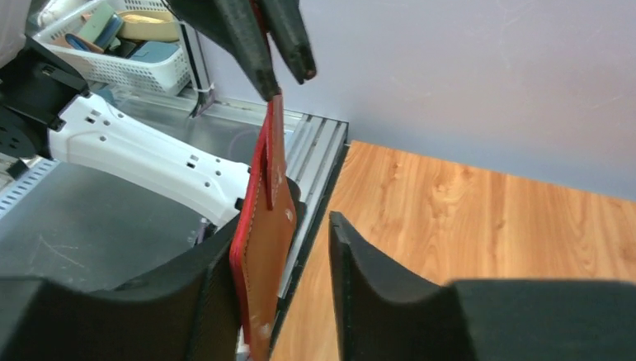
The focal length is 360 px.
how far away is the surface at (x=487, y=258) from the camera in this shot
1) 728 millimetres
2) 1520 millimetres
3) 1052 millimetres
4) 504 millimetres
4
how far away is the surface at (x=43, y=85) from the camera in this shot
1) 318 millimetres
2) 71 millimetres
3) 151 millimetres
1
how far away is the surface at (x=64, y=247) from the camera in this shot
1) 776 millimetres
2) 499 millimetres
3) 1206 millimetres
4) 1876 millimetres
2
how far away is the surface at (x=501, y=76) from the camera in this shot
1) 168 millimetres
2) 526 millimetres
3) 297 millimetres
2
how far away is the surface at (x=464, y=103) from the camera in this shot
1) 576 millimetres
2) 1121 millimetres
1
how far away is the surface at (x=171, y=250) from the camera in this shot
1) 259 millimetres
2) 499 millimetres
2
